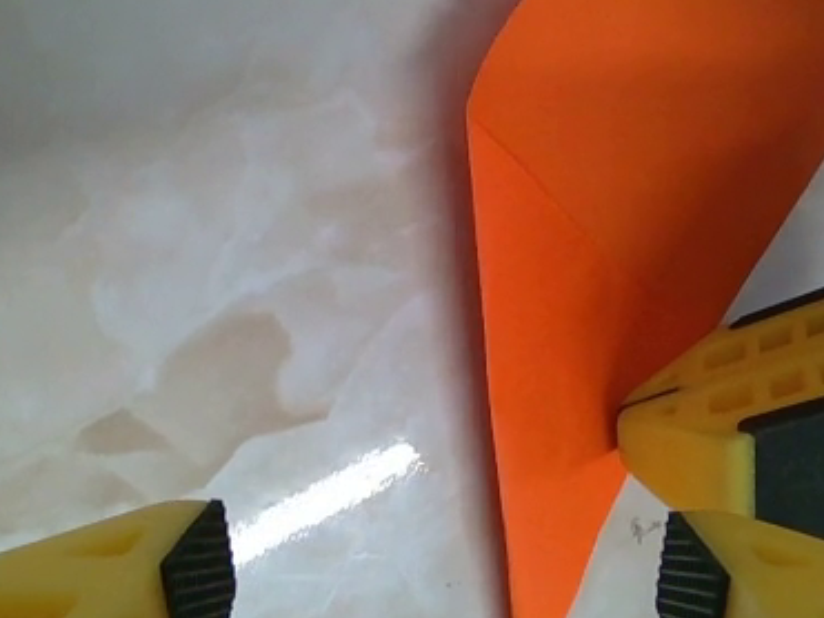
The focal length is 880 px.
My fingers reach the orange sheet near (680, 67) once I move 5.8 centimetres to the right, 1.3 centimetres up and 14.3 centimetres forward.
